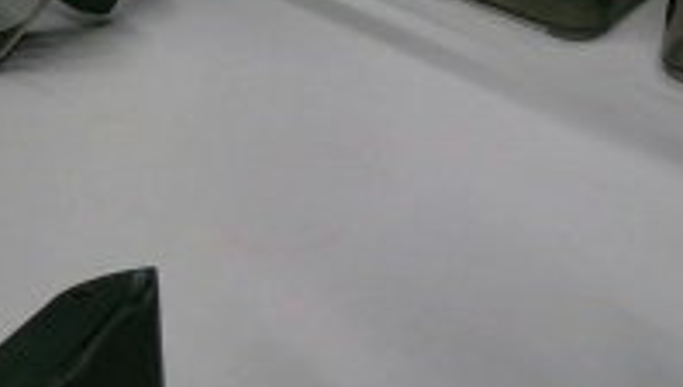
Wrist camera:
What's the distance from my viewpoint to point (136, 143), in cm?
That's 21.8 cm.
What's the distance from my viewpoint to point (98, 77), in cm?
That's 24.6 cm.
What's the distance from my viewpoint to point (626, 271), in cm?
That's 15.8 cm.
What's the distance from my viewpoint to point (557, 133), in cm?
That's 19.3 cm.
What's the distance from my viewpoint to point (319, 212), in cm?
That's 18.6 cm.
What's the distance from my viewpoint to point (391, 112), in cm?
That's 21.0 cm.
